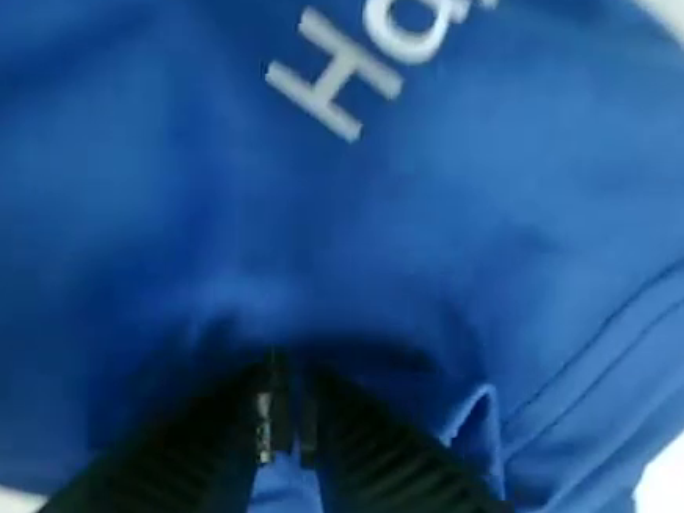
**I'd like the distance from the camera to point <389, 294>.
(1) 19.6cm
(2) 13.7cm**
2

**What's the depth to point <369, 278>?
(1) 7.9cm
(2) 13.5cm**
2

**What is the depth value of point <239, 44>?
(1) 12.4cm
(2) 6.7cm**
1

**Estimate the true distance between point <239, 44> and point <126, 305>.
(1) 5.3cm
(2) 3.4cm**
1

**Distance of point <352, 82> from the lens?
(1) 12.7cm
(2) 7.6cm**
1

**Straight-line distance, point <573, 55> to point <369, 278>?
(1) 2.5cm
(2) 5.3cm**
2

**I want to know how far point <126, 305> is from the camera.
(1) 13.4cm
(2) 7.1cm**
1

**Give the depth of point <592, 182> relative to the camera.
(1) 13.2cm
(2) 26.5cm**
1

